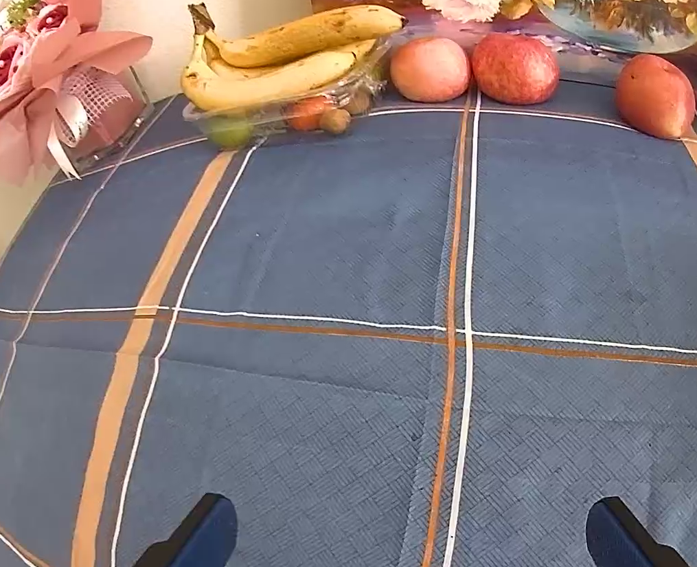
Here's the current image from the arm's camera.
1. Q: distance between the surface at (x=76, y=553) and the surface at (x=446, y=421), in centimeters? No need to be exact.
roughly 26 centimeters
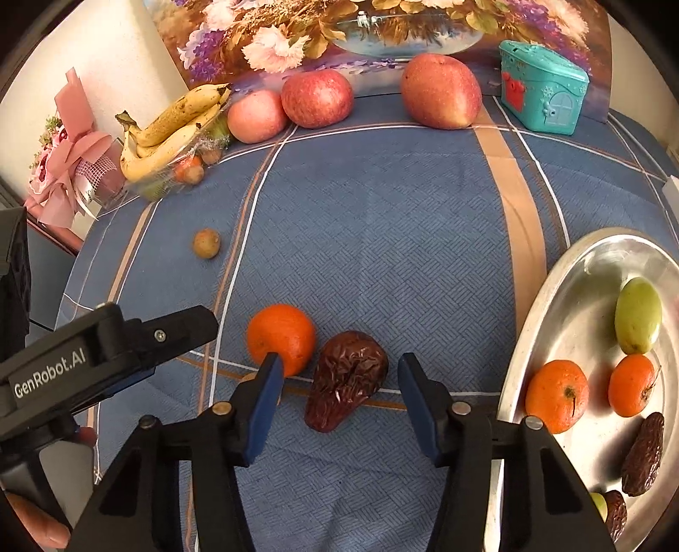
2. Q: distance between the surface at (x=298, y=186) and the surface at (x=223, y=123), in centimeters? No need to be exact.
roughly 17 centimeters
